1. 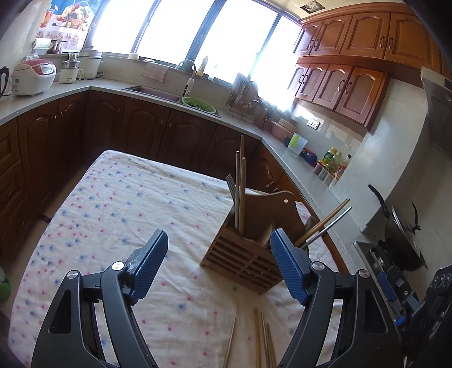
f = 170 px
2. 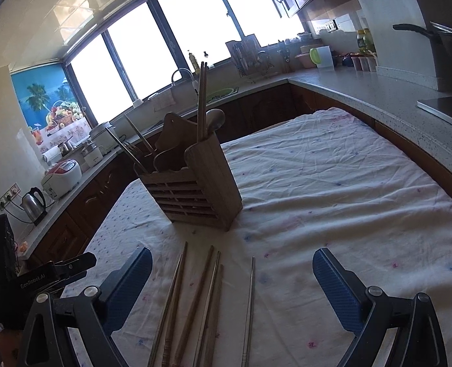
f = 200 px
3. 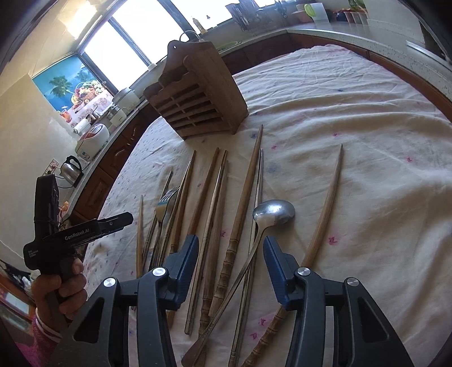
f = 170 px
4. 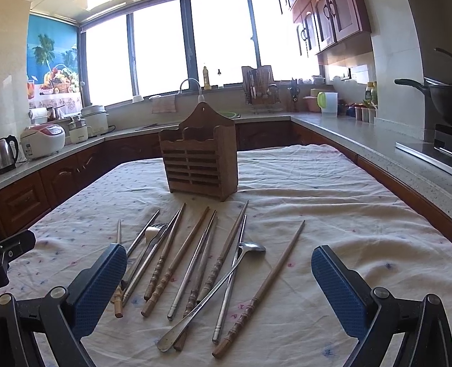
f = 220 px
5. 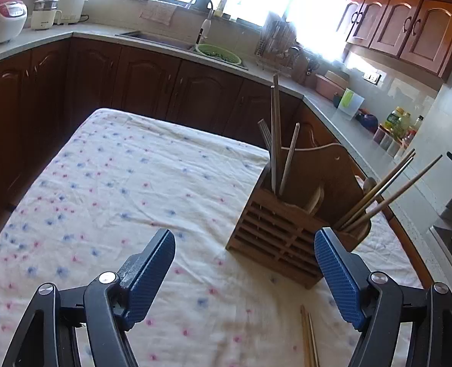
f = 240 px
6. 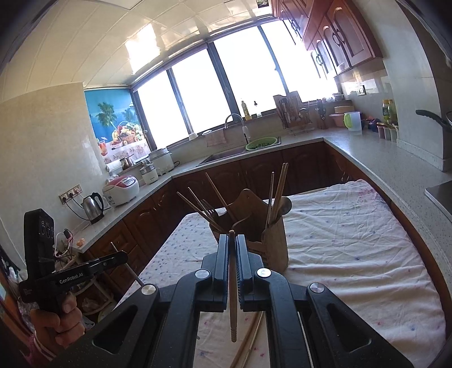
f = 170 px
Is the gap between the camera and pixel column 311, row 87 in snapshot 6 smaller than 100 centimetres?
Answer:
nope
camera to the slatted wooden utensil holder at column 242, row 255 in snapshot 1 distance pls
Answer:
25.9 centimetres
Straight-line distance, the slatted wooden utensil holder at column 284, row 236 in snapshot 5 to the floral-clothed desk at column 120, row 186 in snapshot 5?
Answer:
25.0 centimetres
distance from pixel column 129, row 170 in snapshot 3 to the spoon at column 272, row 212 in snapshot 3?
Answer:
43.7 centimetres
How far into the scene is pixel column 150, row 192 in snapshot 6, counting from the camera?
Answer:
137.1 centimetres
